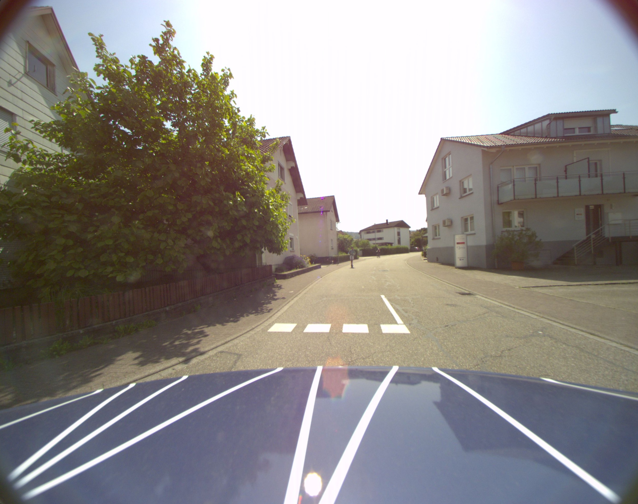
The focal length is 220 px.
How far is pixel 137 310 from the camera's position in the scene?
15.1 ft

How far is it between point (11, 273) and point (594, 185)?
25.0 metres

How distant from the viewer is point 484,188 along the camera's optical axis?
45.8 feet

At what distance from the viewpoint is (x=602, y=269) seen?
1215 centimetres

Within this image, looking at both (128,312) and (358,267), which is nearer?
(128,312)

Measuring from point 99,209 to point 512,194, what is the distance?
1823 centimetres

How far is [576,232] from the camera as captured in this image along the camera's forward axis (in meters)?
13.7

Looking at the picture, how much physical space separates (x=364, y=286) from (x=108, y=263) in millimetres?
8923

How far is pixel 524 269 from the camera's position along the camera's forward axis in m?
13.6

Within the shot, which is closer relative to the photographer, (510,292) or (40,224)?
(40,224)

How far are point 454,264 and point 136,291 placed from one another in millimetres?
19997

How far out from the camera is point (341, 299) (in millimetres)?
8008

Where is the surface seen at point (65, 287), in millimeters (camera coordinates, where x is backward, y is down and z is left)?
(-5983, 875, 6805)

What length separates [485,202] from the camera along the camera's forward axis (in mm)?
13974

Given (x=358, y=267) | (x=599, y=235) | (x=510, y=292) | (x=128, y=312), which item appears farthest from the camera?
(x=358, y=267)

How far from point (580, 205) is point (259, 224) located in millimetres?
18991

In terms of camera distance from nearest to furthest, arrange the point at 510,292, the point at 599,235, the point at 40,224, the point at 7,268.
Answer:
the point at 40,224
the point at 7,268
the point at 510,292
the point at 599,235

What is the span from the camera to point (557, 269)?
12713 millimetres

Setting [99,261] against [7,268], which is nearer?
[99,261]

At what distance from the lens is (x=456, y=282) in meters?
10.6

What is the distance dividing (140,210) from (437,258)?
21.3 metres

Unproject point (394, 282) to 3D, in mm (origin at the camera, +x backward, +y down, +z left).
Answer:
(-11497, 1445, -3823)

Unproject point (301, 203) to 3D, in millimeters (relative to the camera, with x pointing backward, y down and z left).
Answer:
(-21409, -4872, 1756)
